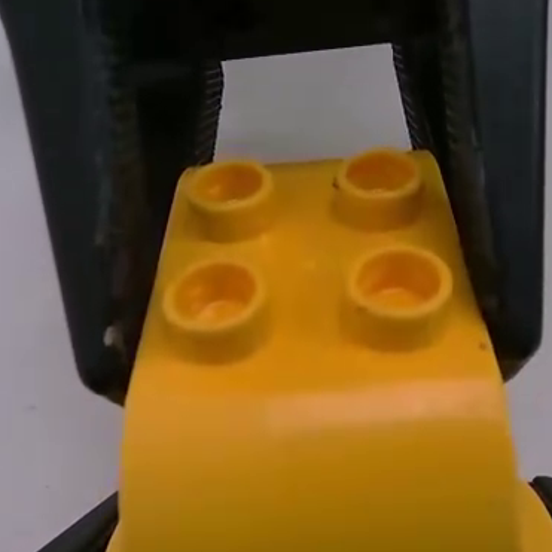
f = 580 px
[request] Need the vertical delta between the gripper's pointing axis and the curved yellow block at (314, 448) in end-effector coordinates. Roughly is fine. Tell me briefly.
[reply] A correction of 0.04 m up.
